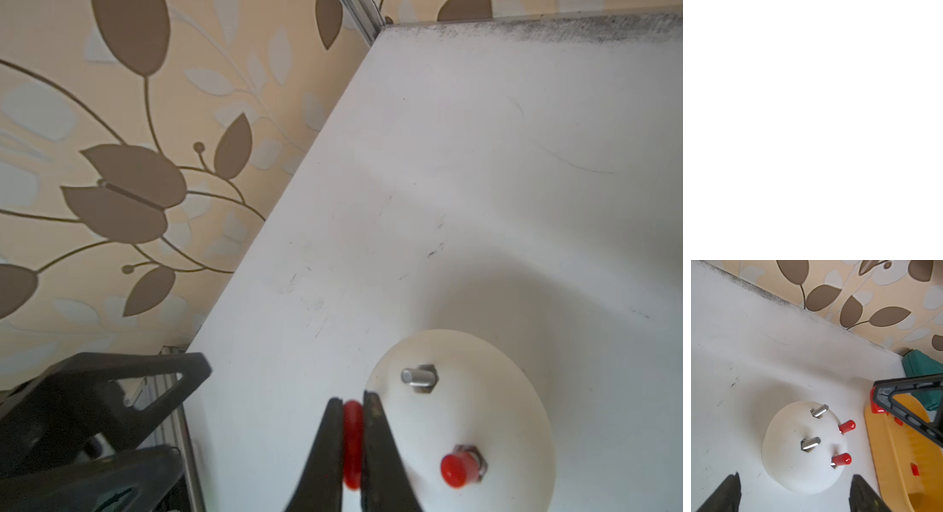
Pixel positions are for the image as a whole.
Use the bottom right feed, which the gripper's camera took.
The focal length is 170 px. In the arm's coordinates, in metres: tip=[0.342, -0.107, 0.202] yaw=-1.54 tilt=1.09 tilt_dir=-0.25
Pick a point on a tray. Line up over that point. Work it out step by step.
Tray: at (922, 499)
Spot straight below the gripper: (731, 493)
Gap right in the picture ≈ 0.410 m
Gap up in the picture ≈ -0.008 m
Picture right, in the arm's axes = (cos(yaw), sin(yaw)) = (cos(-1.54), sin(-1.54)) = (0.031, -1.000)
Picture up, in the arm's axes = (-sin(yaw), cos(yaw)) = (1.000, 0.031)
Move = gap right × picture right + gap up × picture up = 0.410 × (0.031, -1.000) + (-0.008) × (1.000, 0.031) = (0.005, -0.410) m
Target = tip + move = (0.342, -0.107) + (0.005, -0.410) = (0.347, -0.517) m
Length of the move = √(0.005² + (-0.410)²) = 0.410 m
Lined up already (within 0.02 m)? 0.410 ≥ 0.02, so no
